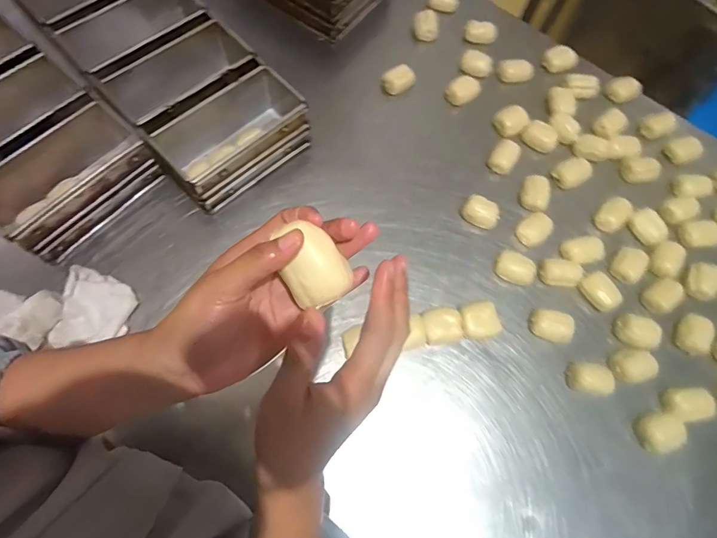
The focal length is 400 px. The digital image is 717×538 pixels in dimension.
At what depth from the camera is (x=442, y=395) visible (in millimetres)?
580

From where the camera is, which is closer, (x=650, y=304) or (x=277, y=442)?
(x=277, y=442)

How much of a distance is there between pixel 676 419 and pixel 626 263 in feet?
0.750

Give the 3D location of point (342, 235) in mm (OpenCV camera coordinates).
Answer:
(-10, -21, 255)

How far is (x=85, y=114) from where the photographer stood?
0.576 meters

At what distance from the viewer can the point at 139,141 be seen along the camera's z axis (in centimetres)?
56.1

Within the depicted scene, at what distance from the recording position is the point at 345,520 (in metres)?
0.534

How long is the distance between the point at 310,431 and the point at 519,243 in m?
0.523

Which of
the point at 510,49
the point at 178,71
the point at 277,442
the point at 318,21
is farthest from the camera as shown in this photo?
the point at 510,49

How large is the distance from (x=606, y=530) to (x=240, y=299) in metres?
0.558

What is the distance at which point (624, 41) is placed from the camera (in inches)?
54.97

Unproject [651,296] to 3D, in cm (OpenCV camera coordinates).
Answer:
(44.6, 4.2, 61.6)

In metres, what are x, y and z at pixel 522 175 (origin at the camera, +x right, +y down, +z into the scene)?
(0.285, -0.162, 0.705)

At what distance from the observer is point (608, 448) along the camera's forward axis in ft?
1.791

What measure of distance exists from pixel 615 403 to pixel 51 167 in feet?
2.868

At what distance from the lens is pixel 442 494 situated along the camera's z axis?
0.543 meters

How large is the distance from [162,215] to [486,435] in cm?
58.2

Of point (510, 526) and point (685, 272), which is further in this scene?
point (685, 272)

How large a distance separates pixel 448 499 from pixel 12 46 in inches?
36.11

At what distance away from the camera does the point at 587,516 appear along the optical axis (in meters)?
0.511

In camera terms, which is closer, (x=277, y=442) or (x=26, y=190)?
(x=277, y=442)

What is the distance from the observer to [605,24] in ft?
4.730

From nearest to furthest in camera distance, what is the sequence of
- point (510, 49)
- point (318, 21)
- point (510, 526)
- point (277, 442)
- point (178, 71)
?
1. point (277, 442)
2. point (510, 526)
3. point (178, 71)
4. point (318, 21)
5. point (510, 49)
